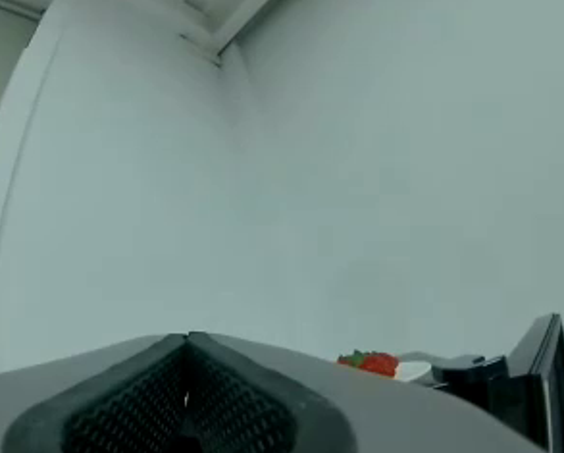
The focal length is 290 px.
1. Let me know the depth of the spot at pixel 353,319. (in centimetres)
101.3 centimetres, roughly.
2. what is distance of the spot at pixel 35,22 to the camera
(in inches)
34.8 inches, roughly.
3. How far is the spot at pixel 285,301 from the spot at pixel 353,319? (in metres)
~0.252 metres
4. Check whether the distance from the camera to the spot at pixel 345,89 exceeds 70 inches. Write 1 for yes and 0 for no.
0
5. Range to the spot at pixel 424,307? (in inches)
Its depth is about 35.0 inches.
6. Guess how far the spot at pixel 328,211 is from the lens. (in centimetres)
Around 111.9 centimetres.
